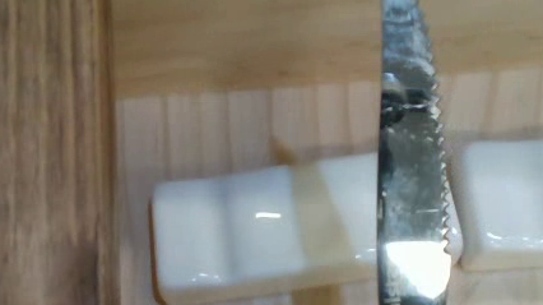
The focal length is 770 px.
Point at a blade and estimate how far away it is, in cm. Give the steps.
Pixel: (413, 259)
Edge pixels: (377, 195), (445, 195)
Span in the image = 445 − 377 = 68 px
Actual span ≈ 1.4 cm
Distance from the camera = focal length × actual span ÷ span in the image = 770 × 1.4 ÷ 68 = 15.9 cm
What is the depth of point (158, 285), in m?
0.263
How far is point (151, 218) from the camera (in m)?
0.271
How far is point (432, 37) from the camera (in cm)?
26.3
